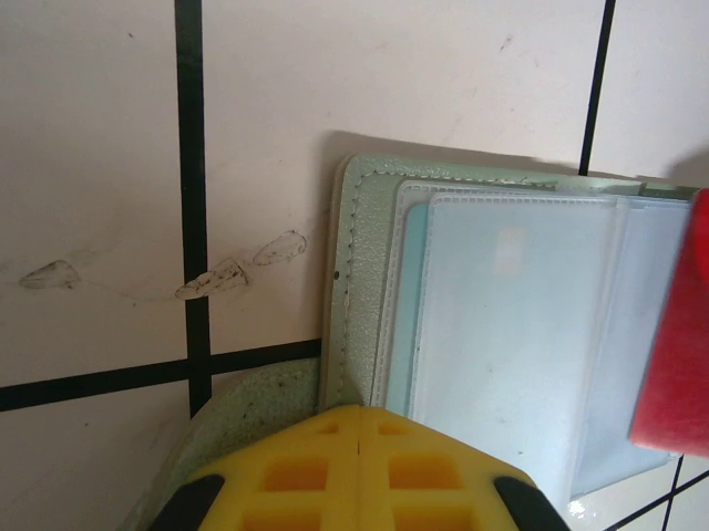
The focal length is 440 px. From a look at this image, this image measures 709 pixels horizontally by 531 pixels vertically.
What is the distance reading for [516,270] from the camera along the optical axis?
107mm

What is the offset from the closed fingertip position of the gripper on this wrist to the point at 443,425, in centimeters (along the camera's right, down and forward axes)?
(2.1, 0.4, 1.3)

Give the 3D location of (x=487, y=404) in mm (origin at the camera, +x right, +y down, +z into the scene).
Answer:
(35, 35, 112)

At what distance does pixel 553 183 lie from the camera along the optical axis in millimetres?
108

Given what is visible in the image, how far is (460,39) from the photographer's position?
3.50 inches

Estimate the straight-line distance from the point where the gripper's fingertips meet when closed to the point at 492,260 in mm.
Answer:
48

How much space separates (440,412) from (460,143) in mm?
62

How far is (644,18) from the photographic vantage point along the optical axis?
4.50 inches

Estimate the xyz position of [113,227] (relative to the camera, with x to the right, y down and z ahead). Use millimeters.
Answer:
(-37, -6, 67)

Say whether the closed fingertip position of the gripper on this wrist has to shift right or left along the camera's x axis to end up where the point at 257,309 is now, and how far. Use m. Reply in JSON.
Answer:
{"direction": "left", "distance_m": 0.019}

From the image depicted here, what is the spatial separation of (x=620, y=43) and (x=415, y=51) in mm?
65

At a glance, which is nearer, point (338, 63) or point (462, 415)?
point (338, 63)

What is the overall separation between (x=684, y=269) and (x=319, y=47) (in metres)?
0.136

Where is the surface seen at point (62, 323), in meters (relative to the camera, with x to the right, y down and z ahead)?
(-0.044, 0.008, 0.066)

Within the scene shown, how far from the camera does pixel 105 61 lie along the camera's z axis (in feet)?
0.202

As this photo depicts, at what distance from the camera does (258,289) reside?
8.0 cm

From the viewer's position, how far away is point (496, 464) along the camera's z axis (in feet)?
0.221

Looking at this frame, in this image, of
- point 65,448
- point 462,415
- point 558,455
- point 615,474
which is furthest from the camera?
point 615,474

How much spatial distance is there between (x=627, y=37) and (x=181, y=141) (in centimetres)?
11.5

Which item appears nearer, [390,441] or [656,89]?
[390,441]

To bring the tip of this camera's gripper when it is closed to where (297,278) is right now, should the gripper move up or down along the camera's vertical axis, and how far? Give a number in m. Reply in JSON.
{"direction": "up", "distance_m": 0.032}

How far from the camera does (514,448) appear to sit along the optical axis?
0.123 m

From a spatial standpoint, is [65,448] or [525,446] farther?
[525,446]

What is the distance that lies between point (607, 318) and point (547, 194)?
50 millimetres

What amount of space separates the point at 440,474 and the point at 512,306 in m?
0.051

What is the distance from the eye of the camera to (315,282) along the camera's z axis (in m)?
0.086

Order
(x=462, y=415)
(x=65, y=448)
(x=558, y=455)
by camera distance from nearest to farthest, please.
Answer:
(x=65, y=448) → (x=462, y=415) → (x=558, y=455)
